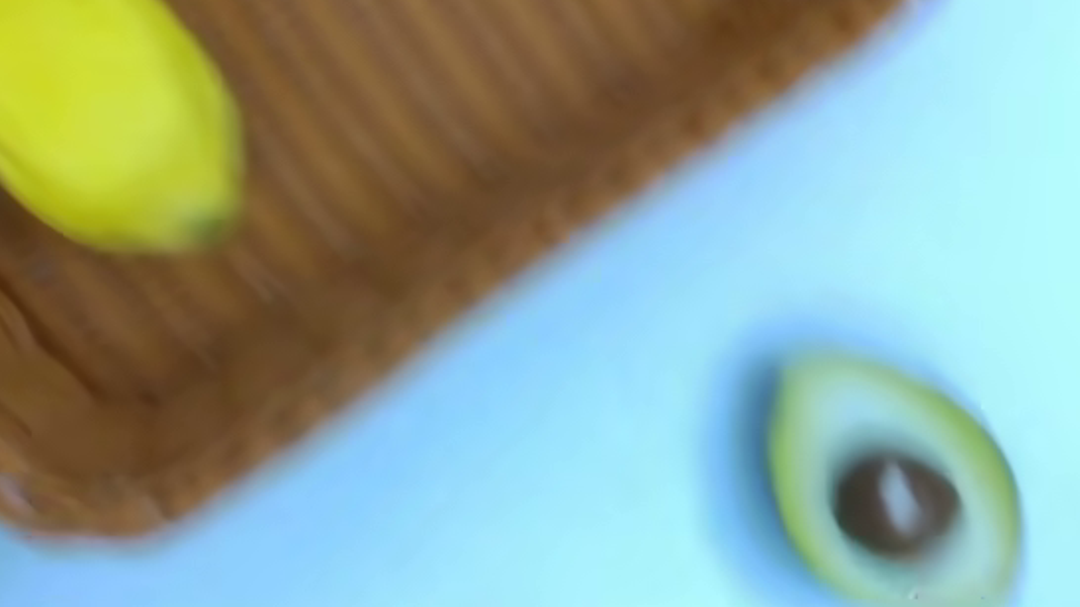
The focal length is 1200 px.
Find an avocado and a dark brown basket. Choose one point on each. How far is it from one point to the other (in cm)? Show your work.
Avocado: at (895, 487), depth ≈ 34.6 cm
Dark brown basket: at (459, 76), depth ≈ 35.4 cm
Offset across the image ≈ 17.3 cm
Depth offset = 35.4 − 34.6 = 0.8 cm
Straight-line distance = √(offset across the image² + depth offset²) = √(17.3² + 0.8²) = 17.3 cm
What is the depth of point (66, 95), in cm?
29.6
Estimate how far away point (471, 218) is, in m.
0.340
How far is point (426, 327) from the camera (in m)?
0.287
